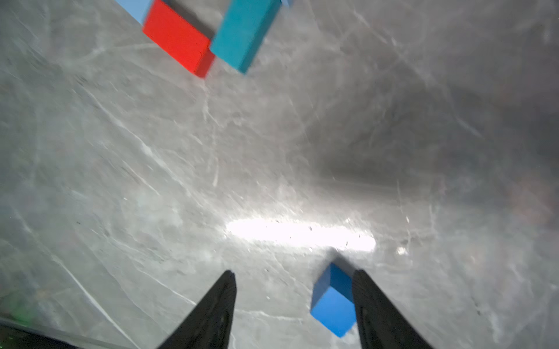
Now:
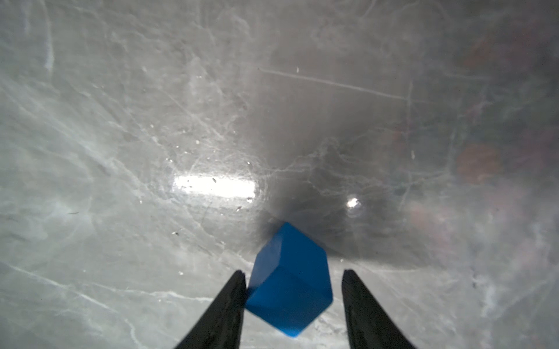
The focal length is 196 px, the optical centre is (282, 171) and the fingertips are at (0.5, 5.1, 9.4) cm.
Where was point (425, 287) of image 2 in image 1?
[439, 313]
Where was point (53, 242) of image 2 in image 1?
[198, 276]
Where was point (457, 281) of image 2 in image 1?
[463, 309]
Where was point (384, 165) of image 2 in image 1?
[390, 226]
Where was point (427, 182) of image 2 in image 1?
[421, 236]
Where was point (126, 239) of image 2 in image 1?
[238, 274]
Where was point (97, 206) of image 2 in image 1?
[225, 253]
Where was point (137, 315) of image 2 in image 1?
[238, 329]
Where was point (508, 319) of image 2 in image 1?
[519, 345]
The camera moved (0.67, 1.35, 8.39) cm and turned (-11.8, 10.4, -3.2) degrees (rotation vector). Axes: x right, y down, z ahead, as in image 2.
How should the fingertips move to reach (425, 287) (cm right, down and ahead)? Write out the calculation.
Same point in image 1: (439, 313)
Lens distortion: small
With the camera's turn undone = (439, 313) rotated by (11.8, -10.4, 3.2) degrees = (369, 254)
Disparity in x = 369 - 425 = -56 px
Pixels from centre = 369 - 282 = 87 px
Depth = (focal length · move right - pixels from centre · move ahead) / disparity = (196 · 0.67 - 87 · 8.39) / (-56) = (131.32 - 729.93) / (-56) = -598.61 / (-56) = 10.7 cm
Right of the camera ≈ 7.8 cm
Down from the camera ≈ 5.9 cm
From the fingertips = (right, down, depth) - fingertips = (7.8, 5.9, 10.7) - (0.5, 5.1, 9.4) = (7.3, 0.8, 1.3) cm
If I closed now, would that point be between the fingertips? no
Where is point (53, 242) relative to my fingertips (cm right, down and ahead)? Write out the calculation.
Same point in image 1: (198, 276)
Lens distortion: small
With the camera's turn undone = (198, 276) rotated by (11.8, -10.4, 3.2) degrees = (156, 230)
Disparity in x = 156 - 53 = 103 px
Pixels from centre = 156 - 282 = -126 px
Depth = (focal length · move right - pixels from centre · move ahead) / disparity = (196 · 0.67 - (-126) · 8.39) / 103 = (131.32 - (-1057.14)) / 103 = 1188.46 / 103 = 11.5 cm
Right of the camera ≈ -13.5 cm
Down from the camera ≈ 3.9 cm
From the fingertips = (right, down, depth) - fingertips = (-13.5, 3.9, 11.5) - (0.5, 5.1, 9.4) = (-14.0, -1.2, 2.1) cm
If I closed now, would that point be between the fingertips? no
